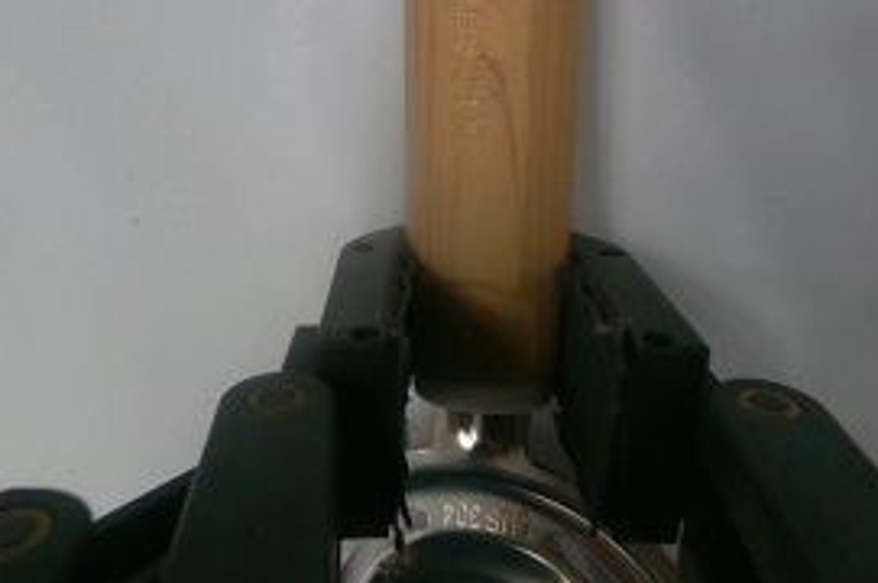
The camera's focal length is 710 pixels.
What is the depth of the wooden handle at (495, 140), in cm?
8.8
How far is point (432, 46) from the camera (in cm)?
8.6
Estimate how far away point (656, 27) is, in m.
0.10
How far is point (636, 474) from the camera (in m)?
0.08
